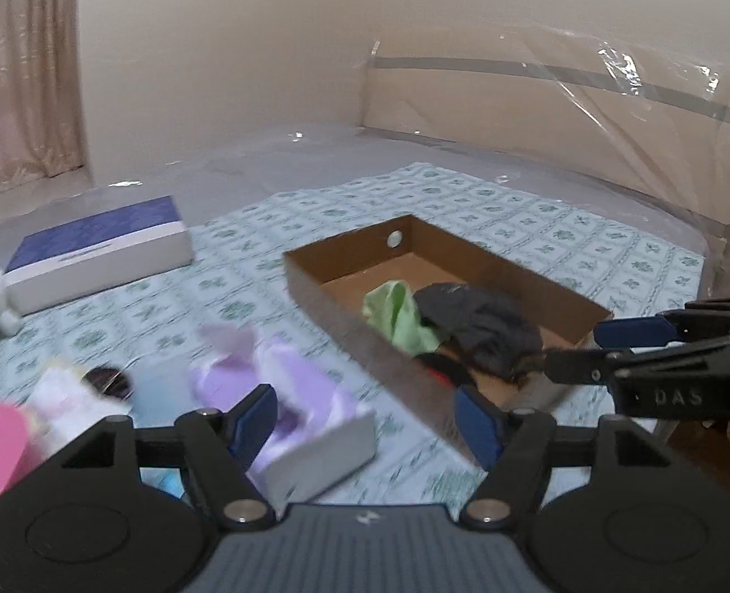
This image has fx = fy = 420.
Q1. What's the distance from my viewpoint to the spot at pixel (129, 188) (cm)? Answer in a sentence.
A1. The spot at pixel (129, 188) sits 109.7 cm from the camera.

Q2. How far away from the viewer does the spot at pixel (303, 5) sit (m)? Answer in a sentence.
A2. Along the camera's viewing axis, the spot at pixel (303, 5) is 1.414 m out.

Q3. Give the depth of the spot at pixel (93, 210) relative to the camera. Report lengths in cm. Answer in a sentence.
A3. The spot at pixel (93, 210) is at a depth of 94.3 cm.

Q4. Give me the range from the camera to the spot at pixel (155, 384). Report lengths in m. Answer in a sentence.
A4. The spot at pixel (155, 384) has a depth from the camera of 0.396 m.

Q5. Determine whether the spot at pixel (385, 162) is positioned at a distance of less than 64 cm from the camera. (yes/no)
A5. no

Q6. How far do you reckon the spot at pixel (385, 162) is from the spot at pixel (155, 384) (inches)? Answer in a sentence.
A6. The segment joining the spot at pixel (385, 162) and the spot at pixel (155, 384) has a length of 39.6 in.

